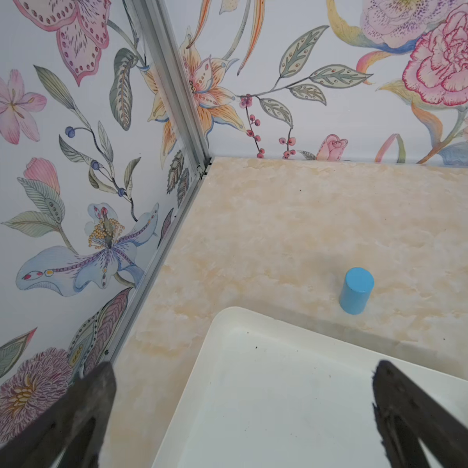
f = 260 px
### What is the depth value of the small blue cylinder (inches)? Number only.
11

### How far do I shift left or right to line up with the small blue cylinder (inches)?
right by 5

